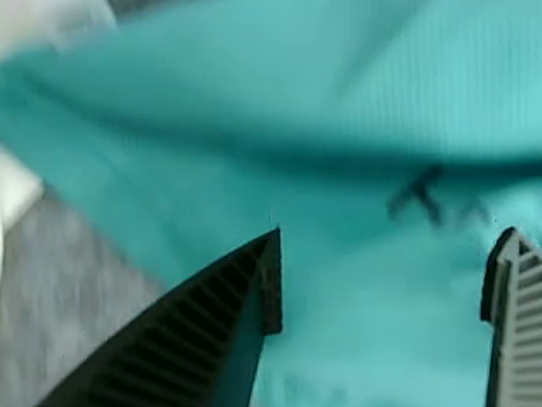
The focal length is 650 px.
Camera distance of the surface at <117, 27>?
~14.3 cm
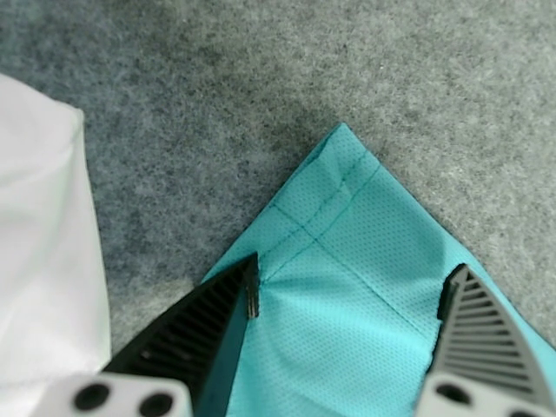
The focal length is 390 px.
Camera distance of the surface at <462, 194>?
~15.3 cm
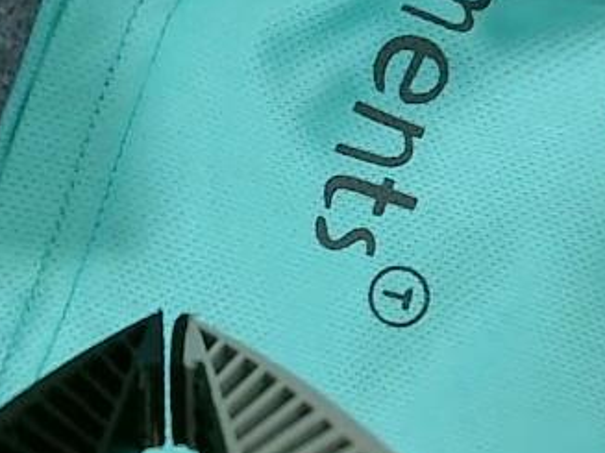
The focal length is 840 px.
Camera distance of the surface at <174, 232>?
~14.2 cm
